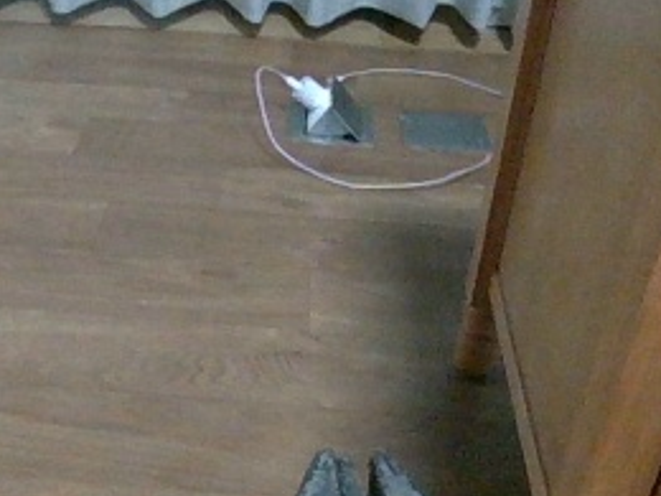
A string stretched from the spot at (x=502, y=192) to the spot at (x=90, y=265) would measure 48.8 cm.
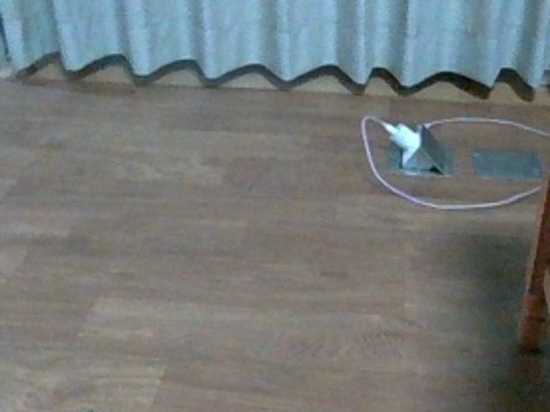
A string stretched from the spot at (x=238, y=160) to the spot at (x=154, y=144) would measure 18.0 cm.
